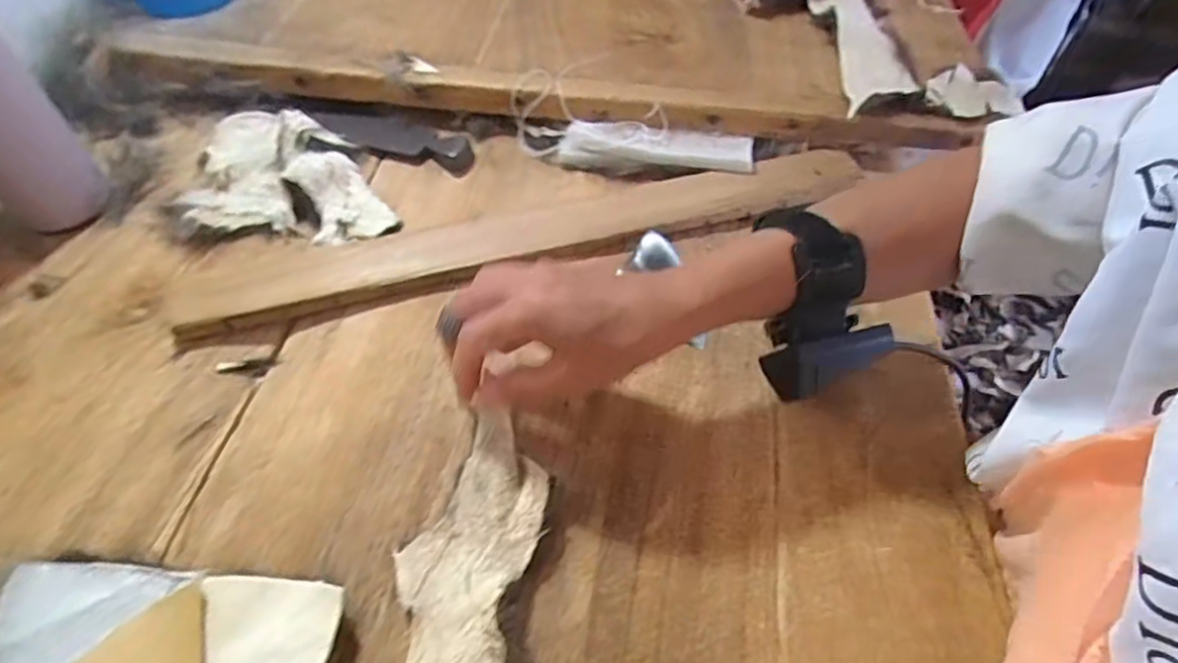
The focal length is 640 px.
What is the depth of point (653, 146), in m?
0.498
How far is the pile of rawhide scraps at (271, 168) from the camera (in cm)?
48.2
